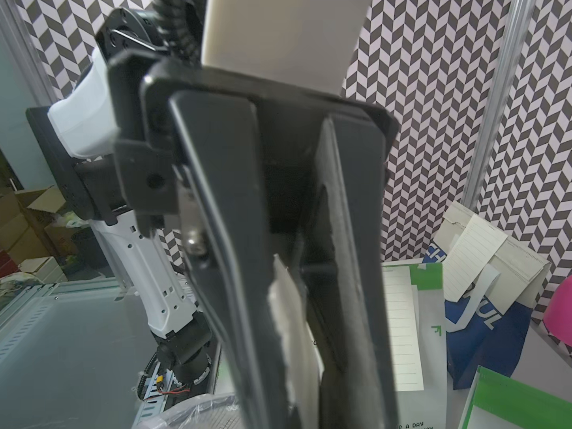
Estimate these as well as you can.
(1) What's the depth to the point at (557, 316)?
Solution: 35.5 cm
(2) Would the blue-and-white bag near (487, 334) be farther from the viewpoint than the point at (82, 297)? True or false?
Solution: false
(3) Depth to the point at (176, 341), please.
Solution: 45.5 cm
(4) Camera distance of the point at (460, 33)?
Solution: 57.9 cm
